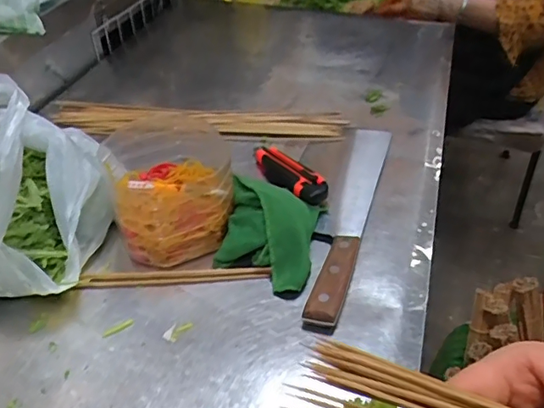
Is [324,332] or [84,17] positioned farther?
[84,17]

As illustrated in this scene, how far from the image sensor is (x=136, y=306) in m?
0.509

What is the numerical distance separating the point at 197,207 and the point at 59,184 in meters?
0.140

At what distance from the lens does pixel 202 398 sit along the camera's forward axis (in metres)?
0.435

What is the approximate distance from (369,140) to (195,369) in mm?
394

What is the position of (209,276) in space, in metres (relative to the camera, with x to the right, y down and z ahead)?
(-0.065, 0.075, 0.538)

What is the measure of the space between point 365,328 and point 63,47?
24.95 inches

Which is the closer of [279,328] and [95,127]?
[279,328]

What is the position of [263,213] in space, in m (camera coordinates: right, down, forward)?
(-0.008, 0.010, 0.536)

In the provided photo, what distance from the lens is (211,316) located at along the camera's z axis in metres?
0.502

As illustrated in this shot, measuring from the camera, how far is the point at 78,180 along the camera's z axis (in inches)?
21.23

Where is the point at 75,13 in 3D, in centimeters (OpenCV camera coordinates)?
(-30.6, -29.9, 81.0)

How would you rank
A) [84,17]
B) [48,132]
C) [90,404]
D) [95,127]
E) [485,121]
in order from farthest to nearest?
[485,121], [84,17], [95,127], [48,132], [90,404]

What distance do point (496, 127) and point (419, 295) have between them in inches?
36.93

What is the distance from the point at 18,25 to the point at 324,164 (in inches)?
16.84

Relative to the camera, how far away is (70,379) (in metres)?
0.452

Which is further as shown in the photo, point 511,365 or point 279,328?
point 279,328

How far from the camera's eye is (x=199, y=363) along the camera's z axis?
0.460m

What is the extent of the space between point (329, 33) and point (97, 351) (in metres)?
0.710

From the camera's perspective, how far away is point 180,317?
1.638ft

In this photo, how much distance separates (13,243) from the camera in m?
0.493

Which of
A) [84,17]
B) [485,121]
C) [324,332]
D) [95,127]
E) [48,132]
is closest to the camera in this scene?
[324,332]

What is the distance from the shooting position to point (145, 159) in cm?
60.2
